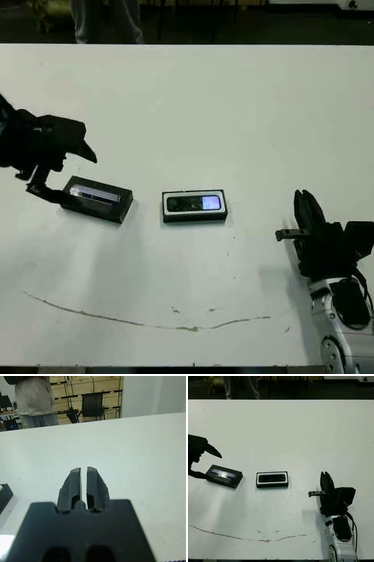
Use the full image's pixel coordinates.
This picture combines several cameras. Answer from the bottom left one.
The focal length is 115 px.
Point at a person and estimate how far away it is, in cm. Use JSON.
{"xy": [33, 398], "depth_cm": 114.1}
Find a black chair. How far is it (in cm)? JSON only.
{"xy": [92, 406], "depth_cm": 222.6}
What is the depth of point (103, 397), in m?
2.337
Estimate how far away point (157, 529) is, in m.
0.107
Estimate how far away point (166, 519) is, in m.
0.114
